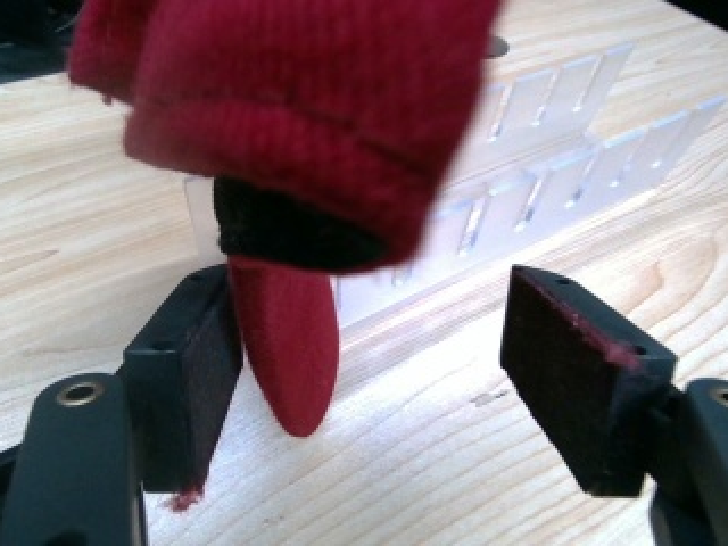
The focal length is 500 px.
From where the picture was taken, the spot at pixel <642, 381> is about 7.3 centimeters away.
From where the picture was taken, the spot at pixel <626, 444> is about 7.7 centimeters away.
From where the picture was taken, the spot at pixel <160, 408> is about 6.9 centimeters away.
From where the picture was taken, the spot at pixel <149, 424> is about 7.0 centimeters away.
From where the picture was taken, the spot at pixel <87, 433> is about 5.7 centimeters away.
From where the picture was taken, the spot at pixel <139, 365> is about 6.7 centimeters away.
